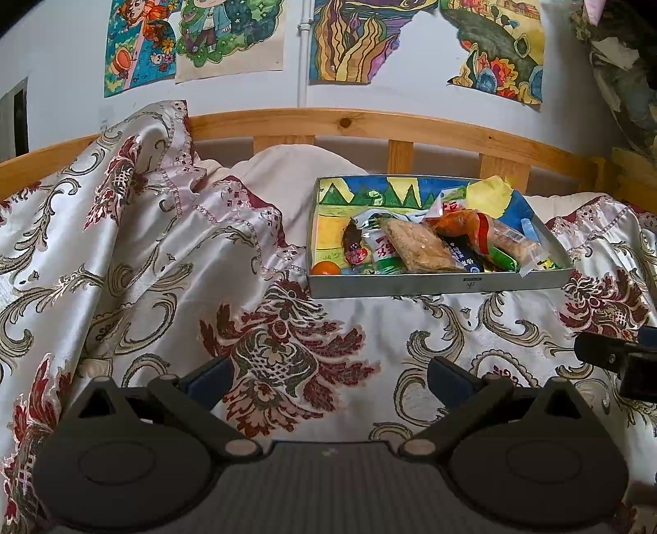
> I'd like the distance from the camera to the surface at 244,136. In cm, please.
That's 53.5cm.
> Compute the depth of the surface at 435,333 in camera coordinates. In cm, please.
The depth is 28.1cm.
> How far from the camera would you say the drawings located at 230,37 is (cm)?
Somewhere near 46.6cm.
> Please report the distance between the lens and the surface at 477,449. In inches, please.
2.1in or so.
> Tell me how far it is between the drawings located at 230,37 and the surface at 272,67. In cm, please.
Looks like 13.0cm.
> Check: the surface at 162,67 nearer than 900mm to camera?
yes
